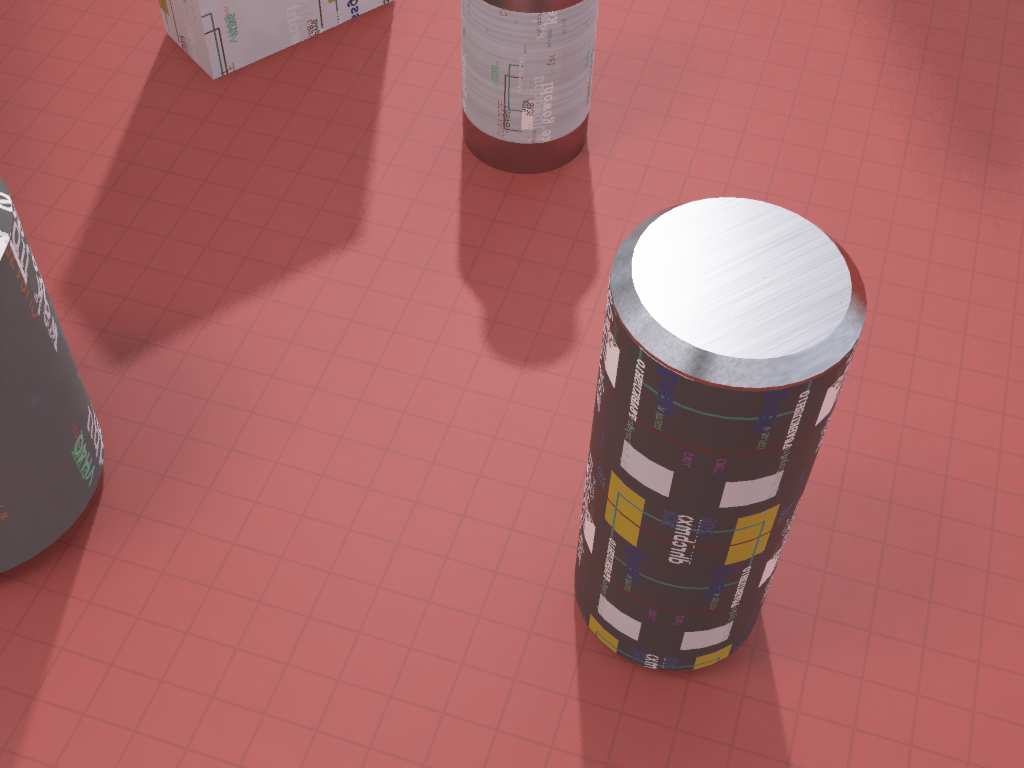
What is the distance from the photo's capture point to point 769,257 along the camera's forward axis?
26.6cm

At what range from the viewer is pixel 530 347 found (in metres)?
0.424

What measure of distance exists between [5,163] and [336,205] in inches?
4.91

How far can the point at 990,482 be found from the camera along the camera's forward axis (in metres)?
0.395

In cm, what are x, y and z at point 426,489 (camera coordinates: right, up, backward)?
(-2.6, -3.2, -38.9)

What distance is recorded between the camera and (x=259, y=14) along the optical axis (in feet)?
1.632

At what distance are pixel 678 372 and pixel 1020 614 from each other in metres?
0.174

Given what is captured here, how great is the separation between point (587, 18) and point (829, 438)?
16.1 cm

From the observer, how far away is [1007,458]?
0.401 meters

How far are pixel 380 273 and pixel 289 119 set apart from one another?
0.291 ft

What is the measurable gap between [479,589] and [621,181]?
0.582ft

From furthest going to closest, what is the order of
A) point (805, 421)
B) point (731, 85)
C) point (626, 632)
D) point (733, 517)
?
point (731, 85), point (626, 632), point (733, 517), point (805, 421)

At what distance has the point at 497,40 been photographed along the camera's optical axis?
0.431 m

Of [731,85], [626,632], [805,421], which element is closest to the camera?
[805,421]

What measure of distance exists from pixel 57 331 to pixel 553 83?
0.191 metres

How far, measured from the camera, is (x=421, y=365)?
41.9 centimetres

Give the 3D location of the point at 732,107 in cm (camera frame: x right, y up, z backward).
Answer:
(8.6, 10.8, -50.1)

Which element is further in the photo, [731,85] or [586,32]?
[731,85]

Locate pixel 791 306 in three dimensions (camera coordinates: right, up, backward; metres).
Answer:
(0.056, 0.016, -0.258)

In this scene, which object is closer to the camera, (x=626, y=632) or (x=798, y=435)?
(x=798, y=435)

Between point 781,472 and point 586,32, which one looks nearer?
point 781,472

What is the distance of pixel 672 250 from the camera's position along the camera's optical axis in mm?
267

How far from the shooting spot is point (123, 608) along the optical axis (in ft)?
1.189
